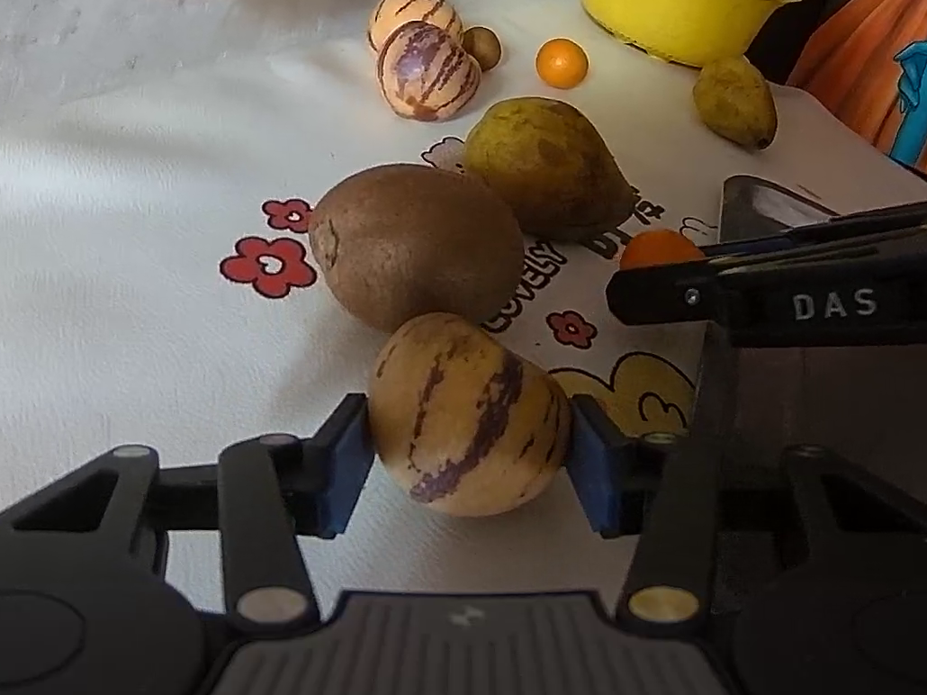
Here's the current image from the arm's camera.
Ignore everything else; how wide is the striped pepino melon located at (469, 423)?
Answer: Roughly 4.4 cm.
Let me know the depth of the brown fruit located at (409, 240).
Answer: Roughly 17.3 cm.
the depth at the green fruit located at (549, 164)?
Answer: Roughly 23.9 cm.
